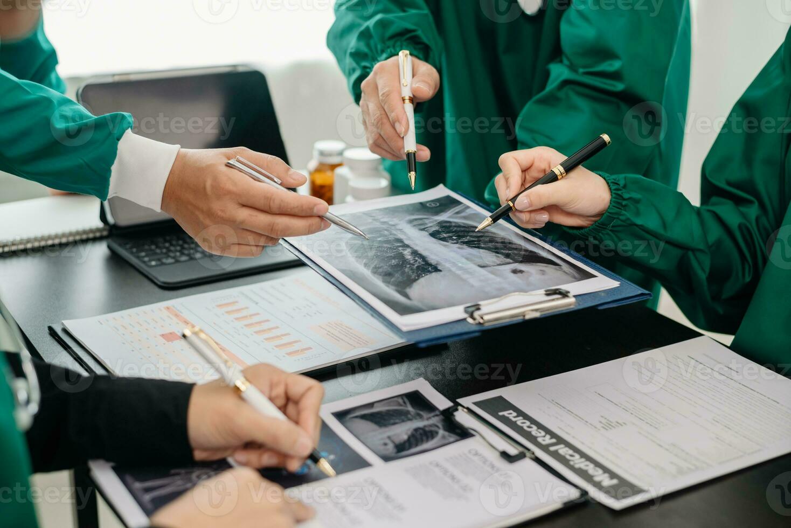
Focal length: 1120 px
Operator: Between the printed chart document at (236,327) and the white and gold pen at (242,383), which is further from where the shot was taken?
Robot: the printed chart document
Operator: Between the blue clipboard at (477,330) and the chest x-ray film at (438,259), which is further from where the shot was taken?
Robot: the chest x-ray film
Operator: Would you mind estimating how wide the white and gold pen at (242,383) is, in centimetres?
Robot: about 1.0 centimetres
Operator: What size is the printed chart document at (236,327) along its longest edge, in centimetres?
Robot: about 27.0 centimetres
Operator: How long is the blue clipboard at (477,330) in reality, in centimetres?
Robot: about 26.9 centimetres
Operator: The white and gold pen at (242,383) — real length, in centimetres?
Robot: about 14.0 centimetres
